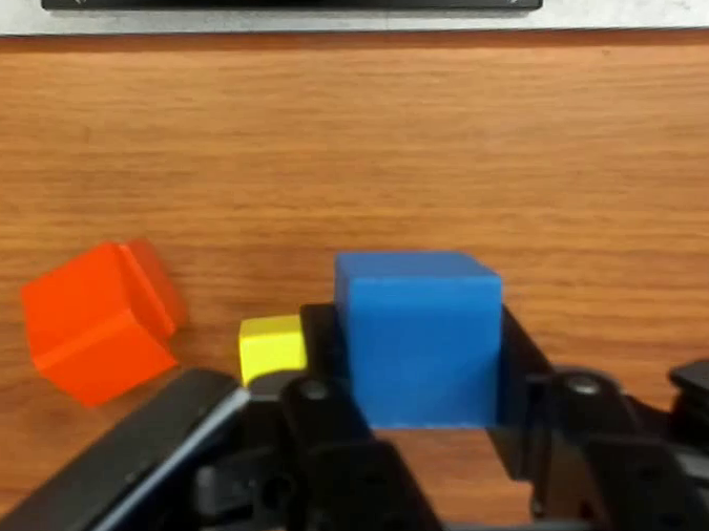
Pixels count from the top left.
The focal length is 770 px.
- blue block position in the image: (420, 342)
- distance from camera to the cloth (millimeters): No cloth in view
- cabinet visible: No
